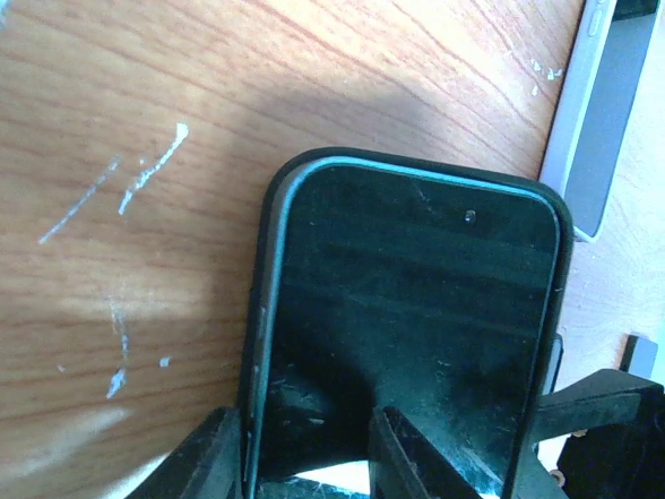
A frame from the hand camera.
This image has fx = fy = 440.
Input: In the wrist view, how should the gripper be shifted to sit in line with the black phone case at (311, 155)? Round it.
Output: Right: 0 cm and up: 6 cm
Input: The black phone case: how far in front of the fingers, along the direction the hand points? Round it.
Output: 2 cm
